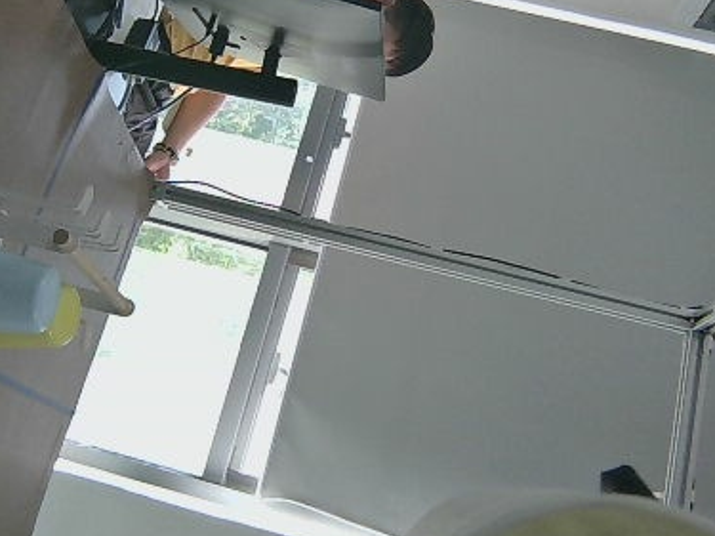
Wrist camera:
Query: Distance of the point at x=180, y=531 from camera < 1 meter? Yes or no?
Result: No
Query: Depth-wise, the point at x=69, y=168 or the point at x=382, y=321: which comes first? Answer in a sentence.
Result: The point at x=69, y=168 is the nearer one.
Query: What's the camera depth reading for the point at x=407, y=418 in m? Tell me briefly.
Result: Estimated at 2.58 meters.
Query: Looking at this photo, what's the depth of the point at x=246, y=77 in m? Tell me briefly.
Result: Around 1.24 meters.
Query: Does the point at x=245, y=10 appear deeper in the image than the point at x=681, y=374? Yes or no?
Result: No
